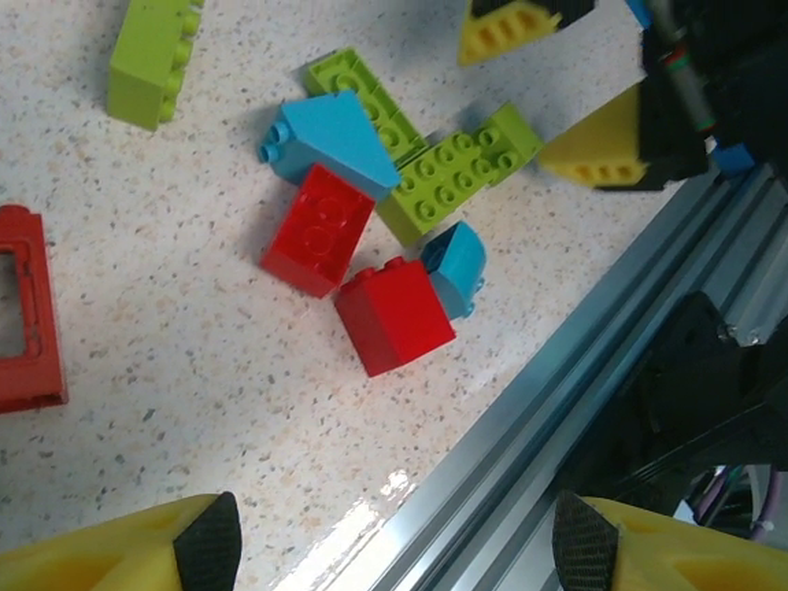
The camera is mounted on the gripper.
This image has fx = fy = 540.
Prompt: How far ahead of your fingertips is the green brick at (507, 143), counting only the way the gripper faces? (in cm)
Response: 23.0cm.

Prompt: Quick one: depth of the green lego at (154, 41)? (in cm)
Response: 19.9cm.

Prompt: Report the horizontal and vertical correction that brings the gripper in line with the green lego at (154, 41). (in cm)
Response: 9.3cm left and 7.9cm up.

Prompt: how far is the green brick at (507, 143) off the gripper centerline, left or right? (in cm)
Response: 5.7cm right.

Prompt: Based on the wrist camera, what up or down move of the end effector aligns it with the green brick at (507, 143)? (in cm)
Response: 3.2cm up.

